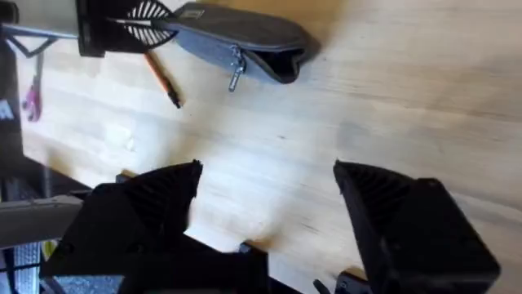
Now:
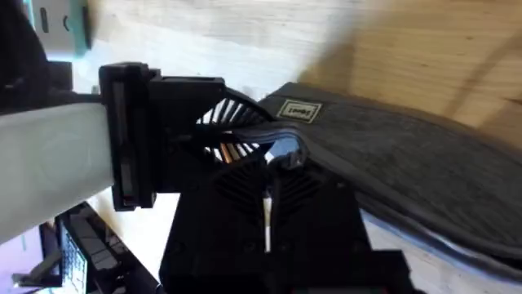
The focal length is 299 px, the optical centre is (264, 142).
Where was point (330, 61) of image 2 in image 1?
out of view
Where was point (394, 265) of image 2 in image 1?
on the gripper
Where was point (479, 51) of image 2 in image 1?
out of view
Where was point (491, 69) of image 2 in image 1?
out of view
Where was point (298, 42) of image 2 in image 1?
out of view
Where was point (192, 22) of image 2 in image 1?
out of view
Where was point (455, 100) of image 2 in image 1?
out of view
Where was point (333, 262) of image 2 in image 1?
on the gripper
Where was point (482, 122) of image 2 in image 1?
out of view
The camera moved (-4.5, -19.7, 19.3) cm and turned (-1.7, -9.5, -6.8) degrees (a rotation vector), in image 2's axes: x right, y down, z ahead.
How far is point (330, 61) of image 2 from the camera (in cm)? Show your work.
In image 1: out of view, so can't triangulate
Depth ≈ 27.7 cm
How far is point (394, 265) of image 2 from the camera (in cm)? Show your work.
In image 1: it moves with the camera, so can't triangulate
Depth ≈ 9.9 cm
